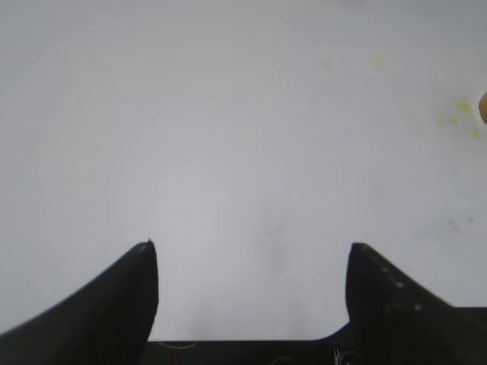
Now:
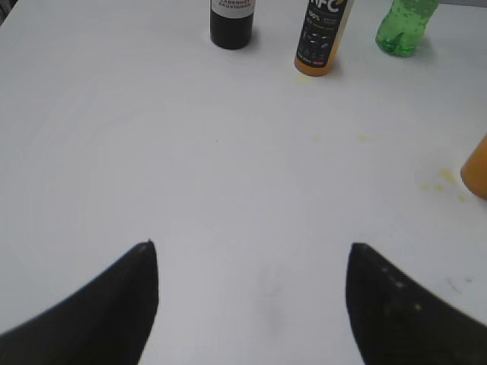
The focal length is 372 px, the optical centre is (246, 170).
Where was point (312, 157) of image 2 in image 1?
[320, 89]
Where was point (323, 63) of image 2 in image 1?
out of view
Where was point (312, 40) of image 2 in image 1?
out of view
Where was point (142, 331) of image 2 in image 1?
on the gripper
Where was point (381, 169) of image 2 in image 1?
[394, 101]
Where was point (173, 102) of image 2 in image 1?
[167, 22]
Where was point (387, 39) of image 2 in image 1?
out of view
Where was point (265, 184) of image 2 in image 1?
[269, 120]
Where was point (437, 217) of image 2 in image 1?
[447, 155]
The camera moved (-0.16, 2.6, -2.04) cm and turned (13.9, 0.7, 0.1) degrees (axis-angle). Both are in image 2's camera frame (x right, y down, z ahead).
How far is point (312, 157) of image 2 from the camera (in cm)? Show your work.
In image 1: (320, 89)
Lens distortion: small
Without the rotation = (320, 89) rotated by (-13.9, -0.7, -0.1) degrees = (314, 180)
Parallax in y = 180 - 157 = 23 px
Pixels from centre = 180 - 170 = 10 px
Depth = (focal length · move down - pixels from centre · move ahead) / parallax = (372 · 2.6 - 10 · (-2.04)) / 23 = (967.2 - (-20.4)) / 23 = 987.6 / 23 = 42.9 cm
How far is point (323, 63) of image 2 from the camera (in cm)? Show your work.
In image 1: out of view, so can't triangulate
Depth ≈ 49.5 cm
